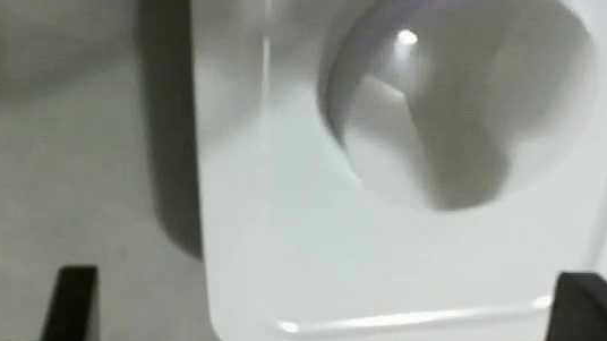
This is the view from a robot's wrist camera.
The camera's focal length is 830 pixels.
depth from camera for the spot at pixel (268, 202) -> 0.190m.
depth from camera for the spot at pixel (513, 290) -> 0.220m.
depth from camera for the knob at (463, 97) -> 0.173m.
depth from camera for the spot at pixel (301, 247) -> 0.199m.
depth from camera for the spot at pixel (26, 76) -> 0.197m.
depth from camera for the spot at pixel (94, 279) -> 0.143m.
